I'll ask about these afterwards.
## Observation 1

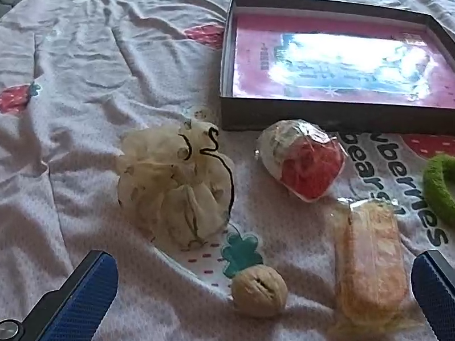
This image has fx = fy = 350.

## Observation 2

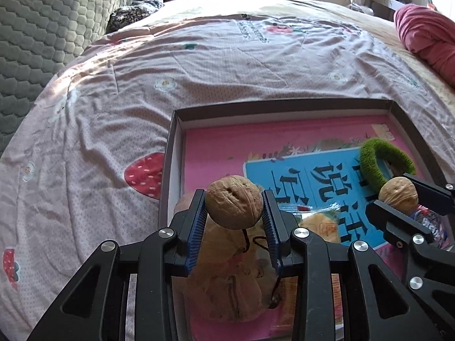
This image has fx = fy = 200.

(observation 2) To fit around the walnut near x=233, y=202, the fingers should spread 31 millimeters.
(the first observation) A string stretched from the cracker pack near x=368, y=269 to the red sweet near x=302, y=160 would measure 94 millimeters.
